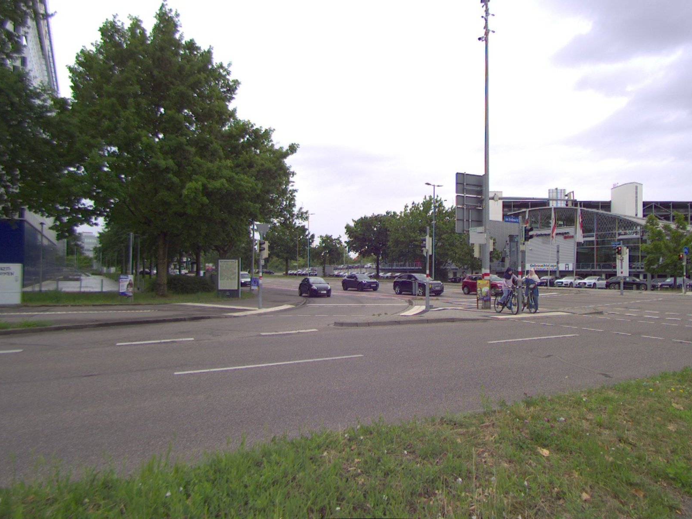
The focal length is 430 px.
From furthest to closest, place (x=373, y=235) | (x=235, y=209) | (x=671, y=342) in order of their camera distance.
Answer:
(x=373, y=235)
(x=235, y=209)
(x=671, y=342)

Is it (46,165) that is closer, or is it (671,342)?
(671,342)

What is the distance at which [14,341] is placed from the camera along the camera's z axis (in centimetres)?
881

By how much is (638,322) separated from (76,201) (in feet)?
83.5

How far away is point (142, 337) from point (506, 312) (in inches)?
437

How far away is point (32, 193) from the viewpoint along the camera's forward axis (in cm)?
2182

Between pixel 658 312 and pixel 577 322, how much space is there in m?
6.29

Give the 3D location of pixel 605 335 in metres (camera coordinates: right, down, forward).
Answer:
(5.94, 1.67, 9.42)

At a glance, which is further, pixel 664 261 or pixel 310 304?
pixel 664 261

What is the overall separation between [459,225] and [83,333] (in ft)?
52.2

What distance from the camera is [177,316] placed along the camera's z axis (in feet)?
47.0

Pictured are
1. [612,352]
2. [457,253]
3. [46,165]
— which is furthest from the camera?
[457,253]

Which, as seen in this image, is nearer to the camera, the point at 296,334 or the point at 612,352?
the point at 612,352

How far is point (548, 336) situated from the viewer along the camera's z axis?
936 centimetres

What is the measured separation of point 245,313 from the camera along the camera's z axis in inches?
622

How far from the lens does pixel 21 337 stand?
9.64 m

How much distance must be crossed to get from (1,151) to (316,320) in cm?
2065

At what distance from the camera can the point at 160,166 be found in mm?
21036

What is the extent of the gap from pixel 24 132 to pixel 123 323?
12.4 metres

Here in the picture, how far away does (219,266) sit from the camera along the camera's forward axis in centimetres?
2606

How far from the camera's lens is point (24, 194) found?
71.0 feet

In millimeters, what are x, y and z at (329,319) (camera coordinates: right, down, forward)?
(-479, 1687, 12524)

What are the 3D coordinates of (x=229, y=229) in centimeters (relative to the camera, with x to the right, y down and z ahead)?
(-791, -193, 2938)
